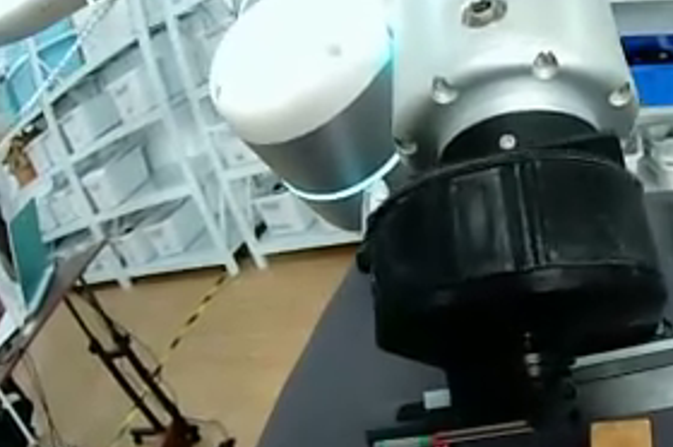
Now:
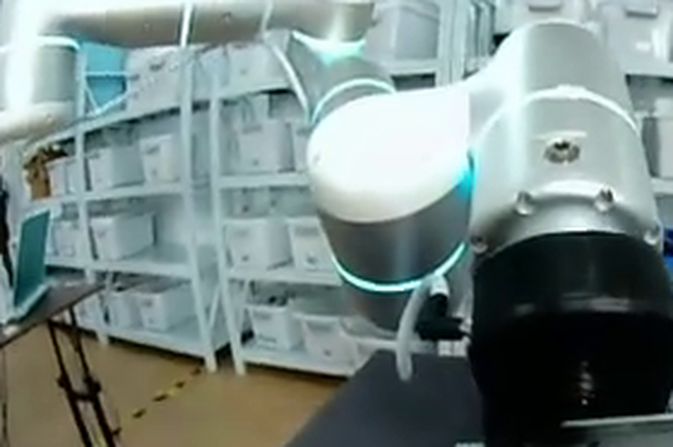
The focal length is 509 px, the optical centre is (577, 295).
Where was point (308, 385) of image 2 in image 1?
[331, 259]
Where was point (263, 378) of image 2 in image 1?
[286, 265]
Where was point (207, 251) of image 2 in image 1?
[202, 161]
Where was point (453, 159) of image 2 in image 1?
[373, 39]
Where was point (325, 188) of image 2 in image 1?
[234, 118]
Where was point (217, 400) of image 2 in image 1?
[246, 301]
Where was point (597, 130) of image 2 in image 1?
out of view
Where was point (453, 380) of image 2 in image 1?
hidden
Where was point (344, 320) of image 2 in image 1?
hidden
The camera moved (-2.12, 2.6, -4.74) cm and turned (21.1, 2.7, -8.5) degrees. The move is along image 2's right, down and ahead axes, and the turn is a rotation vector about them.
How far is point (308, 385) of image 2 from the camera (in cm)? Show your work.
Same point in image 1: (331, 259)
Lens distortion: too large to triangulate
Depth ~ 209.3 cm
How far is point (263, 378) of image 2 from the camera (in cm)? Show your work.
Same point in image 1: (286, 265)
Lens distortion: too large to triangulate
Depth ~ 209.2 cm
